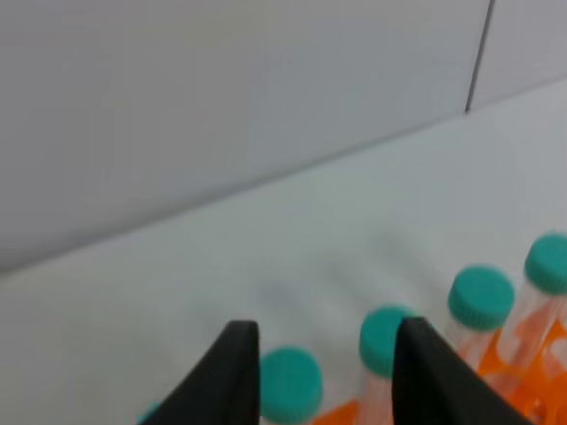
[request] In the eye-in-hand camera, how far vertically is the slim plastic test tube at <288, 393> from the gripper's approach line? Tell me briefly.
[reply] 44 mm down relative to the gripper axis.
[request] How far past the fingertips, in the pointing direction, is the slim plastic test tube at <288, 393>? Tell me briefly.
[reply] About 43 mm.
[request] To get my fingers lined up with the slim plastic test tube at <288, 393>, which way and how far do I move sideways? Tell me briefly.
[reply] 11 mm left, approximately.
